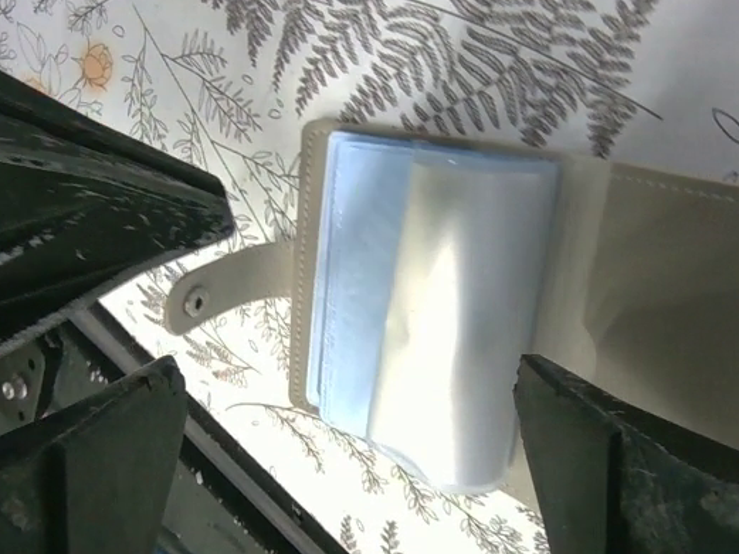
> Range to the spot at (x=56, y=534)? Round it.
~8 cm
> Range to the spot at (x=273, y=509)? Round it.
~25 cm
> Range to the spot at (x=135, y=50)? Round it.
~24 cm
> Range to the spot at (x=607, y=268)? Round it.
~16 cm
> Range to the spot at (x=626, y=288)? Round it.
~15 cm
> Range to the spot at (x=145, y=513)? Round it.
~12 cm
